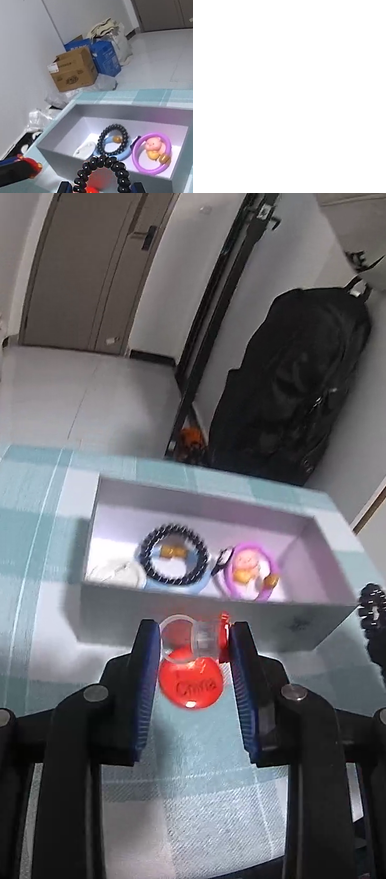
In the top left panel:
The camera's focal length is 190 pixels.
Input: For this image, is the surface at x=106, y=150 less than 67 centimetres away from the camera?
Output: Yep
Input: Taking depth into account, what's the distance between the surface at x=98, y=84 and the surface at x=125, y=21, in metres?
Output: The vector from the surface at x=98, y=84 to the surface at x=125, y=21 has a length of 1.485 metres.
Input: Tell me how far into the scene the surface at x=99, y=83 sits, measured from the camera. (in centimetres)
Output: From the lens, the surface at x=99, y=83 is about 128.7 centimetres away.
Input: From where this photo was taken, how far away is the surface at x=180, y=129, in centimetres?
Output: The estimated depth of the surface at x=180, y=129 from the camera is 21.6 centimetres.
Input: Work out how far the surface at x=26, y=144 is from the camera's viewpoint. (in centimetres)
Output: Seen from the camera, the surface at x=26, y=144 lies at a depth of 108.2 centimetres.
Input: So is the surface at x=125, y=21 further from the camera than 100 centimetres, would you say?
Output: Yep
